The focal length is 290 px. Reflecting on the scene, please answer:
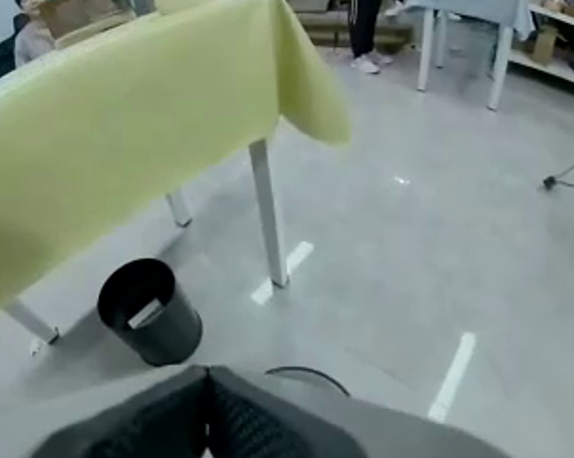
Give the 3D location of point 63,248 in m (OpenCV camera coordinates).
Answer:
(-0.235, 0.022, 0.245)

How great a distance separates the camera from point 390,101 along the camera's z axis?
1.83 meters

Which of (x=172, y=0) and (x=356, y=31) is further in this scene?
(x=356, y=31)

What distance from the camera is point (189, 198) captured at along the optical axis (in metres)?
1.26

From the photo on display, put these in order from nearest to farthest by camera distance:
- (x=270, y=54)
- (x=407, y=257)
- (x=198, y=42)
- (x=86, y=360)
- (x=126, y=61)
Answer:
(x=126, y=61), (x=198, y=42), (x=270, y=54), (x=86, y=360), (x=407, y=257)

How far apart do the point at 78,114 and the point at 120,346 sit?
817mm

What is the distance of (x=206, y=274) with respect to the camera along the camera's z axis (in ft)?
3.16

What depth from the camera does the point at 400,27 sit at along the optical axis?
2.79 meters

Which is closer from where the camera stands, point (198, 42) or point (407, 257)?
point (198, 42)

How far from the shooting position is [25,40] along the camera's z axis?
113.2cm

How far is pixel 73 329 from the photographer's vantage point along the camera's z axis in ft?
2.65

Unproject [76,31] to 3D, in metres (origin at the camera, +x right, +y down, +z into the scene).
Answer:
(-0.446, -0.460, 0.452)

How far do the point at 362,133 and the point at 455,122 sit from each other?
60.1 cm

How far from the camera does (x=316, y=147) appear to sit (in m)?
1.48

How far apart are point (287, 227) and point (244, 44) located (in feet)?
2.59

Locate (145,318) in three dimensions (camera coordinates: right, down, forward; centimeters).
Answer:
(-41.6, 27.7, 77.1)

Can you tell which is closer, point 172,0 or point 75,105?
point 75,105

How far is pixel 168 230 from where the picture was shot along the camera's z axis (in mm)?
1127

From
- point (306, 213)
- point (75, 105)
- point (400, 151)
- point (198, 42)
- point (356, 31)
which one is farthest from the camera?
point (356, 31)

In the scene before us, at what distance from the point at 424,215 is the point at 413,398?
26.37 inches

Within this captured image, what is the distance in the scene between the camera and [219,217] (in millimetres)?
1163

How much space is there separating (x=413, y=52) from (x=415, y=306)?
2.79 m

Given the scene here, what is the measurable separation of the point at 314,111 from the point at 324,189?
0.73m
